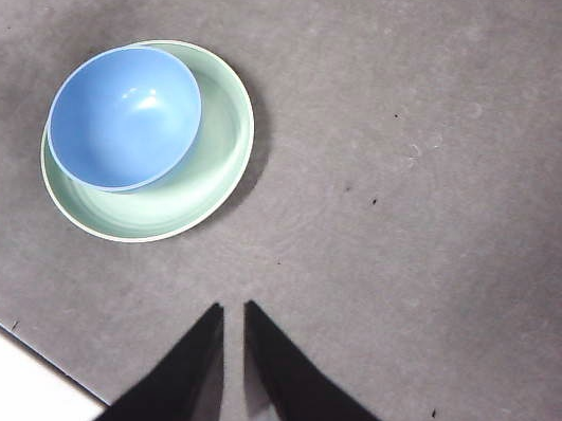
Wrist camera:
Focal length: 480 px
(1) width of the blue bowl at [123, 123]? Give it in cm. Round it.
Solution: around 13 cm
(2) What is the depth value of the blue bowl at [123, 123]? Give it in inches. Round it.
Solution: around 18 in
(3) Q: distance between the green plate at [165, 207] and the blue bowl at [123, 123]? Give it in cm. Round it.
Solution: around 10 cm
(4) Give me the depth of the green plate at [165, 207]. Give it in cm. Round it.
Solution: around 43 cm
